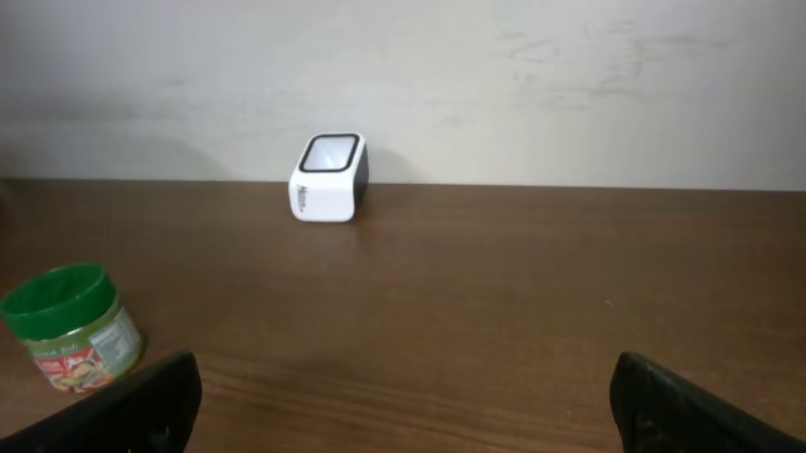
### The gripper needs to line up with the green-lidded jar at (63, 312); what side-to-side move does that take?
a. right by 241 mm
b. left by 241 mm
b. left by 241 mm

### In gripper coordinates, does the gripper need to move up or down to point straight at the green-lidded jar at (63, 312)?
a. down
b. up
a. down

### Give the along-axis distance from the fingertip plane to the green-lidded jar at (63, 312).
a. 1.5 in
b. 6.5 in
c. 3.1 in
b. 6.5 in

